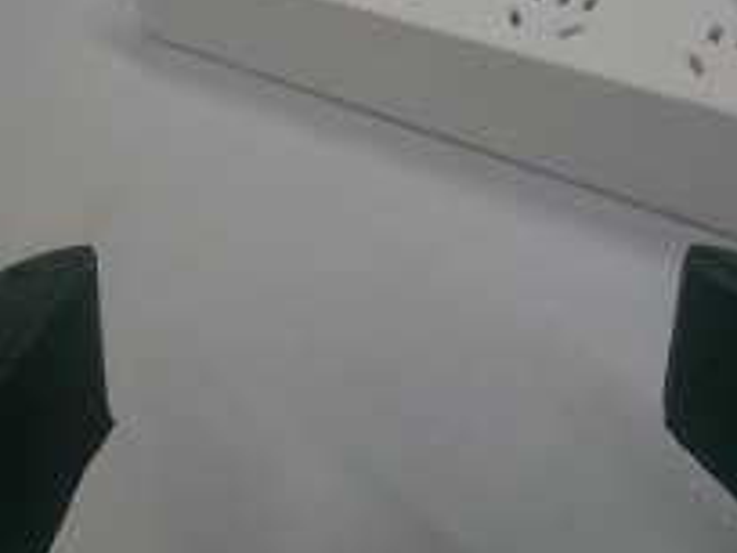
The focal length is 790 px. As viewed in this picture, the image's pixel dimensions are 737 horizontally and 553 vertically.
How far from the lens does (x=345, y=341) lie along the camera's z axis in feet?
0.532

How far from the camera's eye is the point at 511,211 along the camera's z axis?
0.188 metres

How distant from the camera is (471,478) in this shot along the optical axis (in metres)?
0.143

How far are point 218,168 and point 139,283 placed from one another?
0.041 m

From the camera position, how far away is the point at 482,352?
0.161 meters

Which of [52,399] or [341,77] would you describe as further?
[341,77]

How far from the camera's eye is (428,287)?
17.2 cm

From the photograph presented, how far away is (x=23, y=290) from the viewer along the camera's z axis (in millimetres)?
80

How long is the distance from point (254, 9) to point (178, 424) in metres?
0.116

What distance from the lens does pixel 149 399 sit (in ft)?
0.498

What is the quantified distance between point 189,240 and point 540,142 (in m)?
0.086

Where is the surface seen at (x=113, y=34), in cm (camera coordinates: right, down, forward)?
(-8.1, -7.7, 23.9)

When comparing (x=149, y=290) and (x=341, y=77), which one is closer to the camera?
(x=149, y=290)

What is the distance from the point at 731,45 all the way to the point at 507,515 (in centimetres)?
11.4

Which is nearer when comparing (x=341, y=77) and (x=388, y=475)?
(x=388, y=475)

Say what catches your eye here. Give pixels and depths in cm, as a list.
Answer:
- strip (518, 34): 18.1 cm

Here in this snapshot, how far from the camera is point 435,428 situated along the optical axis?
150 millimetres

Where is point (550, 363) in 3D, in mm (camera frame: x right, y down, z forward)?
(36, 17, 160)
